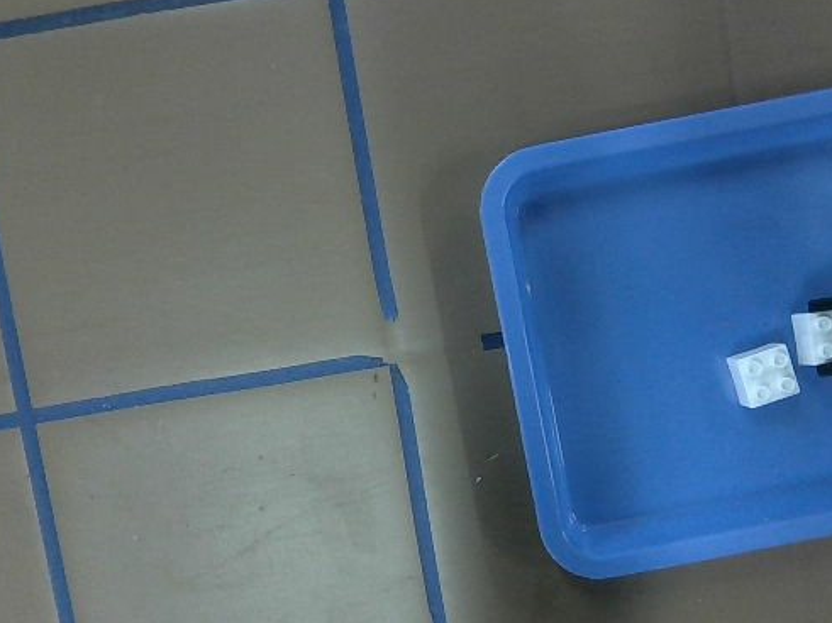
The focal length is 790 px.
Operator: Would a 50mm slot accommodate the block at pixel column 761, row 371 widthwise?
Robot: Yes
